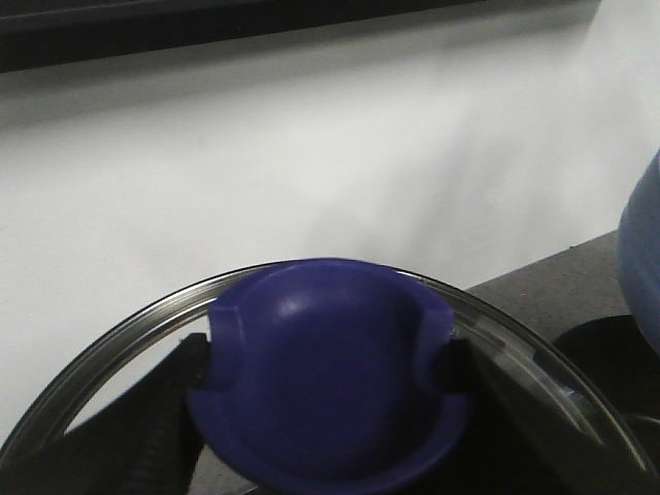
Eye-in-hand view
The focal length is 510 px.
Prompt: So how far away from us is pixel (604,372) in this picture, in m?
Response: I'd say 0.368 metres.

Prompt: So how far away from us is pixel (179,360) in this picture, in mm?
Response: Pixel (179,360) sits about 103 millimetres away.

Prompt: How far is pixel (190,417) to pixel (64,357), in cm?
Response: Roughly 31.6 centimetres in a straight line.

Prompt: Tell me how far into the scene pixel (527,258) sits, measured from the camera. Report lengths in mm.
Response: Maybe 573 millimetres.

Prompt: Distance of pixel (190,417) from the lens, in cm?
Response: About 9.7 centimetres.

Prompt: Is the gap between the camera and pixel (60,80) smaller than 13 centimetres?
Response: No

